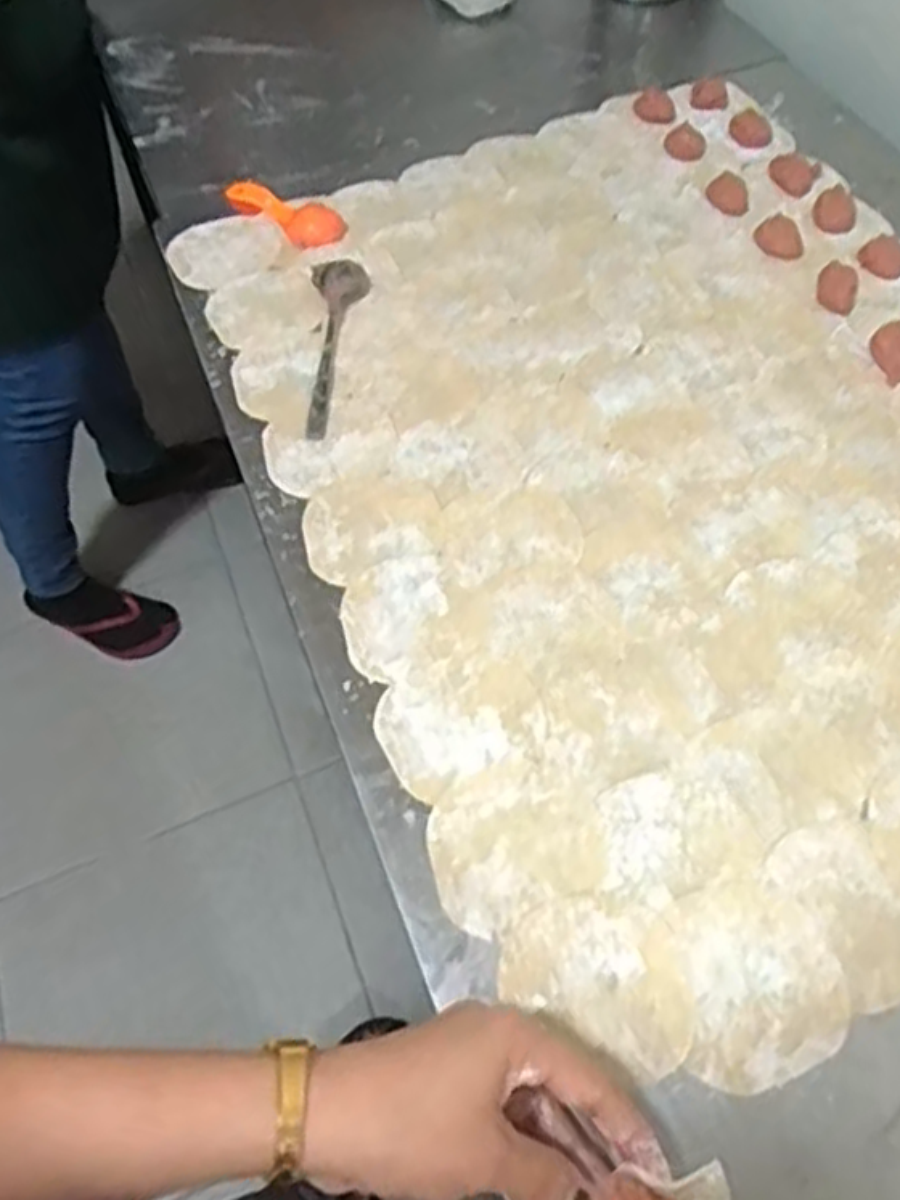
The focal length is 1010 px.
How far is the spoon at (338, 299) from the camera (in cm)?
70.4
